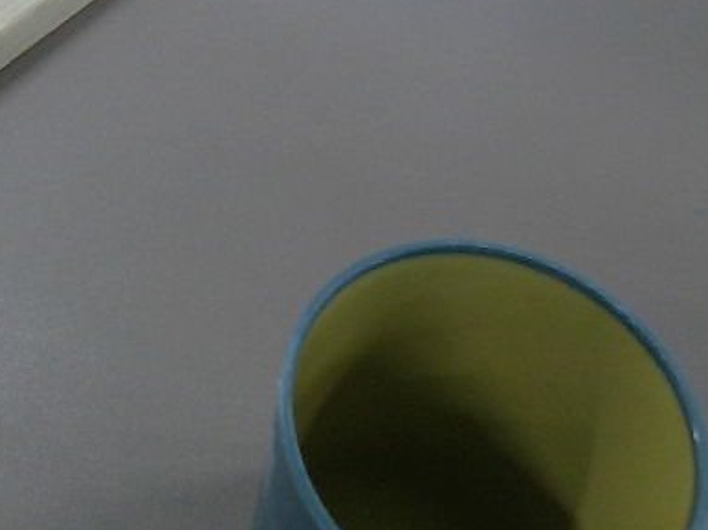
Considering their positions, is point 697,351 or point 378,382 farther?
point 697,351

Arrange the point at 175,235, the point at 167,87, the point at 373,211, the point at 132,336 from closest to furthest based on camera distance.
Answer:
the point at 132,336 < the point at 175,235 < the point at 373,211 < the point at 167,87

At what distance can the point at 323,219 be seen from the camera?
1.029 feet

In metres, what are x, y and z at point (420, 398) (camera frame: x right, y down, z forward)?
(0.017, 0.035, 0.221)

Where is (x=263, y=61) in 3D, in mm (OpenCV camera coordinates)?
(-39, -87, 364)

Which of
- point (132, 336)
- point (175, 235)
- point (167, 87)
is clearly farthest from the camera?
point (167, 87)

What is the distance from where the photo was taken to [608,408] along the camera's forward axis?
191mm

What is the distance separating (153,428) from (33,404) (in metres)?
0.04

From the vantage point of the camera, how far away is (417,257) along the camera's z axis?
18.1 cm

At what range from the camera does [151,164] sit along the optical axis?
1.028 feet

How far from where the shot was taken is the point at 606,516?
0.19m

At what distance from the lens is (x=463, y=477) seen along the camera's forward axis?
23.4 centimetres

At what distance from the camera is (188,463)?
0.24 m

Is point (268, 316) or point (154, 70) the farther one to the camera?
point (154, 70)

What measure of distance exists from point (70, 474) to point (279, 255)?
0.340 ft

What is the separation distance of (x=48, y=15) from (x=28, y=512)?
0.683 feet

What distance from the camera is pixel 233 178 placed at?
317 millimetres

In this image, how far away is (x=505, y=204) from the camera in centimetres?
33.8

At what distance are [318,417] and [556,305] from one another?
0.07 meters

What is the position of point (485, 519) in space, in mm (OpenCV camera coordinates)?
(36, 69, 233)

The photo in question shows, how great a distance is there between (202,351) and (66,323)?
0.142 ft

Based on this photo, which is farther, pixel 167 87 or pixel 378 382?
pixel 167 87

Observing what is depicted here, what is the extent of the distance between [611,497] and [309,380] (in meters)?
0.07
